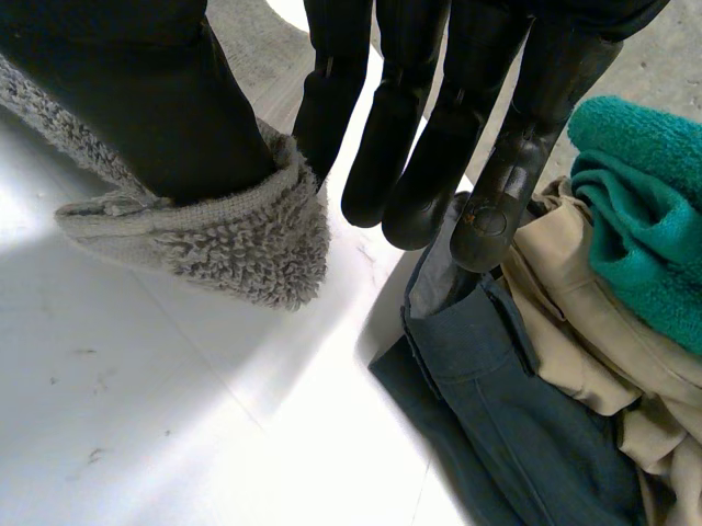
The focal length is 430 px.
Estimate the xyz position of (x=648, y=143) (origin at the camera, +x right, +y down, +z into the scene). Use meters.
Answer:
(0.137, -0.053, 0.195)

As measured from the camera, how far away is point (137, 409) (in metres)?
0.150

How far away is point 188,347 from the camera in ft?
0.577

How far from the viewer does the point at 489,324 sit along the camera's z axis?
206mm

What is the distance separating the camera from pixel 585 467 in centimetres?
22.0

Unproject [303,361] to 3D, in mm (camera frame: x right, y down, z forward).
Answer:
(-22, 51, 218)

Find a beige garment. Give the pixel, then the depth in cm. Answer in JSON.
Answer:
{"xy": [581, 329], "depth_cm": 21.1}

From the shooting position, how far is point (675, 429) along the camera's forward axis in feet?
0.715

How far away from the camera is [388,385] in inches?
9.74

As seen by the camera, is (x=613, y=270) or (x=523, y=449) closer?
(x=613, y=270)

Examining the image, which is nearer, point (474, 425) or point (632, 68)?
point (474, 425)

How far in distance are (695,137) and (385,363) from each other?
17.7 centimetres

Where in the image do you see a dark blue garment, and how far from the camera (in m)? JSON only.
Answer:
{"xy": [494, 416], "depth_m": 0.211}

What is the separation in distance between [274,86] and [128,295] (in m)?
0.225

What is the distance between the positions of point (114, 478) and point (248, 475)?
5.0 centimetres

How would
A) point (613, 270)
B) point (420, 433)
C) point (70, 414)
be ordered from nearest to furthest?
1. point (70, 414)
2. point (613, 270)
3. point (420, 433)

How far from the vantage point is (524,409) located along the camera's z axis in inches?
8.40

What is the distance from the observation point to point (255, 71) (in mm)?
322

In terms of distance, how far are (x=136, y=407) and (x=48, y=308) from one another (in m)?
0.045

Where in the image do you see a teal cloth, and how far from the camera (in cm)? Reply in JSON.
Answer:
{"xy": [647, 208], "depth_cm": 18.7}
